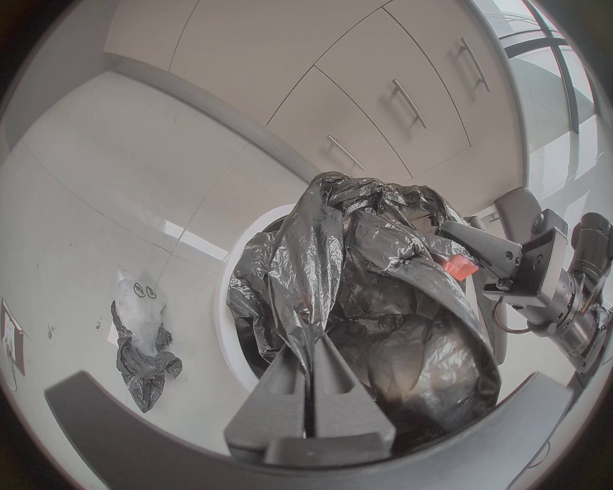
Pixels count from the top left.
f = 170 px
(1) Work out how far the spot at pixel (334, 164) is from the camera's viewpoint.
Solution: Depth: 49.8 cm.
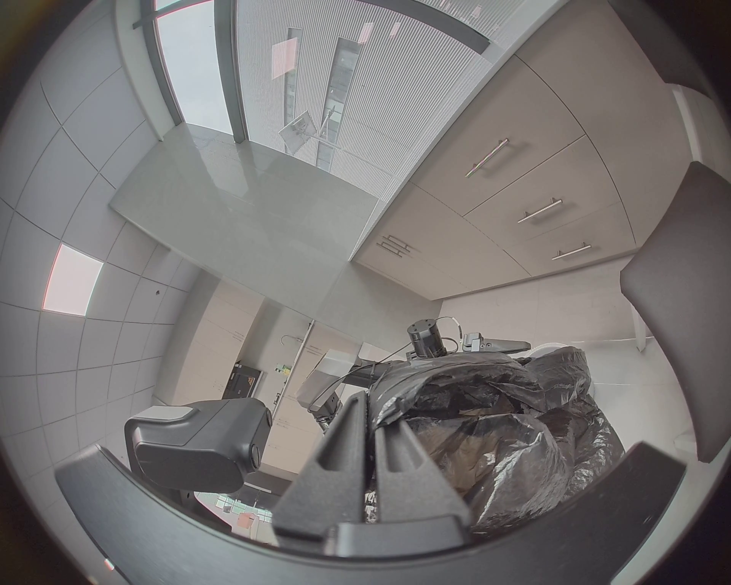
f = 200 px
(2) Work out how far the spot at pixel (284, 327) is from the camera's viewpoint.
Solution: Depth: 283.2 cm.
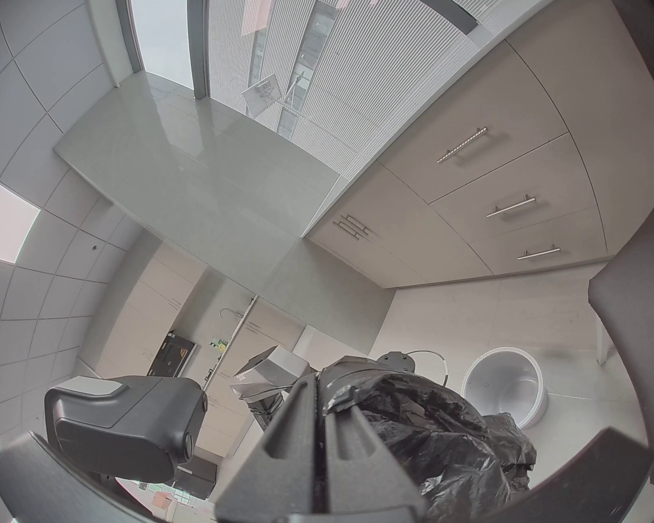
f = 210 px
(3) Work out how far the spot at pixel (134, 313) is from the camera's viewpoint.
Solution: Depth: 199.3 cm.
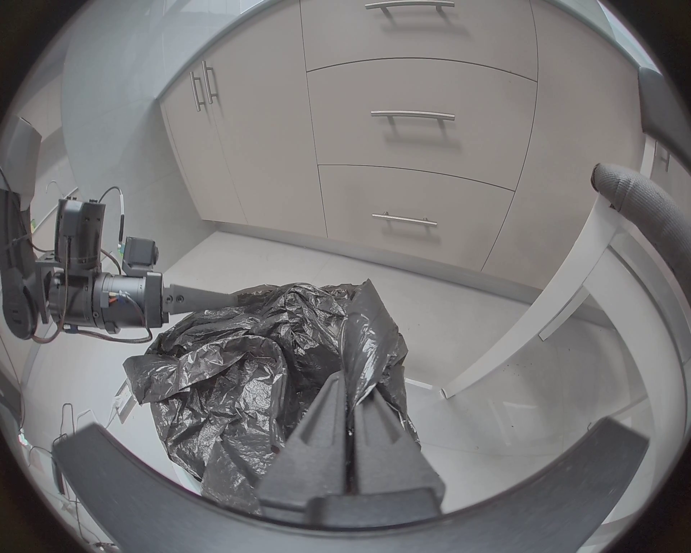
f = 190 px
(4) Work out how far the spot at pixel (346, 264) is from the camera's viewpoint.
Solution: Depth: 65.3 cm.
